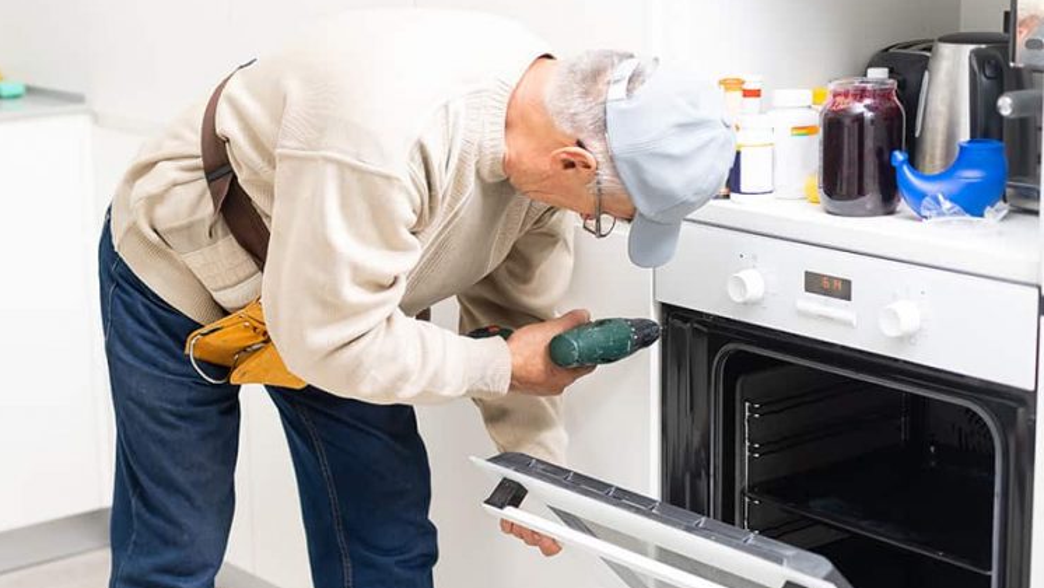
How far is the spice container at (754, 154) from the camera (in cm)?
223.6
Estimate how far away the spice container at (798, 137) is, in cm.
226.4
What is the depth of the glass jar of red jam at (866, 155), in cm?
210.7
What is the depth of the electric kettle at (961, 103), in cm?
217.6
